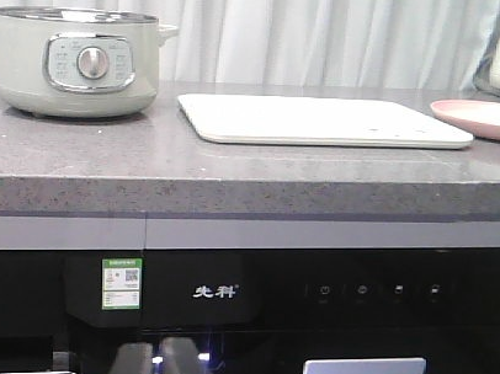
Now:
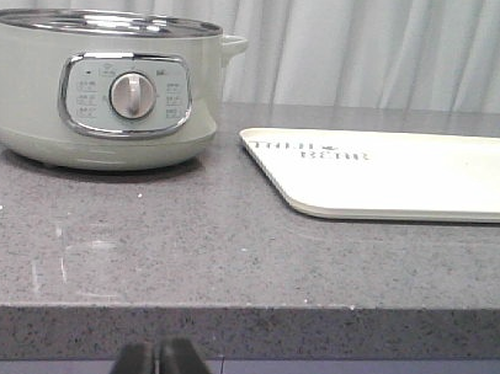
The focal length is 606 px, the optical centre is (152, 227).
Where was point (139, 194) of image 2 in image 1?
[100, 131]
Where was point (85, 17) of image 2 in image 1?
[62, 12]
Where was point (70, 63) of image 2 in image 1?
[50, 41]
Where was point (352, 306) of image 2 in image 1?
[220, 179]
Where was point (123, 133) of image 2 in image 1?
[87, 89]
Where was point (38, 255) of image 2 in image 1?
[31, 157]
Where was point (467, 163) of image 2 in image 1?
[341, 116]
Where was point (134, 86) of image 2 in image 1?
[94, 56]
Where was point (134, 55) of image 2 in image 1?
[94, 36]
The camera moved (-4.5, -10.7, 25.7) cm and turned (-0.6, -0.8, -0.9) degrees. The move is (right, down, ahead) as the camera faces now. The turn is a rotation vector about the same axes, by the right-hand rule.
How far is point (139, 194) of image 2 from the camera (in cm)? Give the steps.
Match in image 1: (100, 131)
Lens distortion: small
Corrected for the turn = (100, 131) rotated by (0.6, 0.8, 0.9) degrees = (110, 124)
Parallax in y = 124 - 194 = -70 px
Pixels from centre = 124 - 227 = -103 px
Depth = (focal length * move down - pixels from centre * move ahead) / parallax = (606 * (-10.7) - (-103) * 25.7) / (-70) = (-6484.2 - (-2647.1)) / (-70) = -3837.1 / (-70) = 54.8 cm
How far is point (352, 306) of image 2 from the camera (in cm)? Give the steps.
Match in image 1: (220, 179)
Lens distortion: small
Corrected for the turn = (220, 179) rotated by (0.6, 0.8, 0.9) degrees = (229, 174)
Parallax in y = 174 - 306 = -132 px
Pixels from centre = 174 - 227 = -53 px
Depth = (focal length * move down - pixels from centre * move ahead) / parallax = (606 * (-10.7) - (-53) * 25.7) / (-132) = (-6484.2 - (-1362.1)) / (-132) = -5122.1 / (-132) = 38.8 cm
